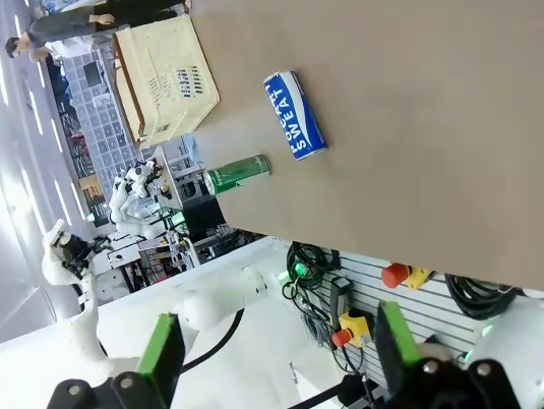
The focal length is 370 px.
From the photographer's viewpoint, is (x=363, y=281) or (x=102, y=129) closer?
(x=363, y=281)

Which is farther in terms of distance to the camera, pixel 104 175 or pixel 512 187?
pixel 104 175

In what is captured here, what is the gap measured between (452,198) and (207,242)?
3101mm

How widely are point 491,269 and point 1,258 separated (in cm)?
304.9

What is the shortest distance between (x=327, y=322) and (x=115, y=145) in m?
4.144

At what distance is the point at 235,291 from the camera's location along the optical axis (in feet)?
3.425

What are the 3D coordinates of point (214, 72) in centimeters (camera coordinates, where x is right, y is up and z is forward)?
(-13.3, 30.6, 81.4)

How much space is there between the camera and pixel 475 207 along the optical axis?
33.4 cm

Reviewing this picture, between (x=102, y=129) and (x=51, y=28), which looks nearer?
(x=51, y=28)

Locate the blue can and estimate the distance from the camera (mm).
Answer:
(294, 114), 512 mm

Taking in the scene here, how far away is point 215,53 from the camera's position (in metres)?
0.763

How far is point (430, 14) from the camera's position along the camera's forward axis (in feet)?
0.953

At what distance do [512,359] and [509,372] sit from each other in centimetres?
1.7

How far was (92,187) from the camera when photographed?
14.405ft

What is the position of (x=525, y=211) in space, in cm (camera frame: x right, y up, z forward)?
(23.0, -0.7, 28.1)

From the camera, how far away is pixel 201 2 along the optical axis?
2.370 ft

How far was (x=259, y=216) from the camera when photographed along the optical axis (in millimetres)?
888

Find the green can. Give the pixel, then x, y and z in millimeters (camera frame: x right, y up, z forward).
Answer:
[236, 172], at (-69, 63, 717)

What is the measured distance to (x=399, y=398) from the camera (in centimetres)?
8.6
